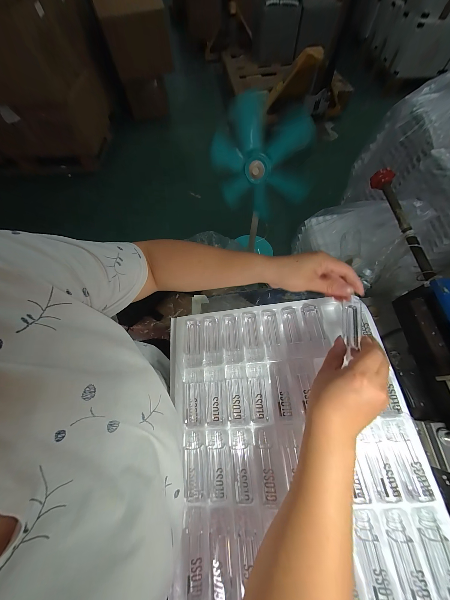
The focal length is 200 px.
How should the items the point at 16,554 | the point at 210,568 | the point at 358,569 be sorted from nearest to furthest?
the point at 16,554, the point at 358,569, the point at 210,568

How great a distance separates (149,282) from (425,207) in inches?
37.79

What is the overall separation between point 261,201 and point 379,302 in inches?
25.14

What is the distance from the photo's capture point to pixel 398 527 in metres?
0.229

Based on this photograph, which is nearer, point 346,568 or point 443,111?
point 346,568

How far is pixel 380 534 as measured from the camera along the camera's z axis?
0.230 m

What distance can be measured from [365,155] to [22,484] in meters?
1.580

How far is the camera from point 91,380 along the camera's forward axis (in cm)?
17.7

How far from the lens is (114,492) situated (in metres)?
0.170

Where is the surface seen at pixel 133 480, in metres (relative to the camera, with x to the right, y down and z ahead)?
(-0.084, 0.165, 0.183)

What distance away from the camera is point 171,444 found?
0.229 m

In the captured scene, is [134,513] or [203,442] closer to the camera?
[134,513]

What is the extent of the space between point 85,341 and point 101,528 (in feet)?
0.479

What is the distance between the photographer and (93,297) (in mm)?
225

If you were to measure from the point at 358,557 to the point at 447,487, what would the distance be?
6.91 inches

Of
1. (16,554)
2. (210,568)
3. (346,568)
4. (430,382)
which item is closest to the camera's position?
(16,554)

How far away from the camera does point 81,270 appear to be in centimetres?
21.6

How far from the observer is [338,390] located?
20.4 cm

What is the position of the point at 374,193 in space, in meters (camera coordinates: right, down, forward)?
(0.794, -0.565, 1.062)

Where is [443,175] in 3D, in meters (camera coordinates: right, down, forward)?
(0.731, -0.417, 0.668)

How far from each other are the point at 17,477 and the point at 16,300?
127 millimetres

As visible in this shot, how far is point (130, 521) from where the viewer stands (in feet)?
0.539

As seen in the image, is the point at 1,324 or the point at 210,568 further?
the point at 210,568
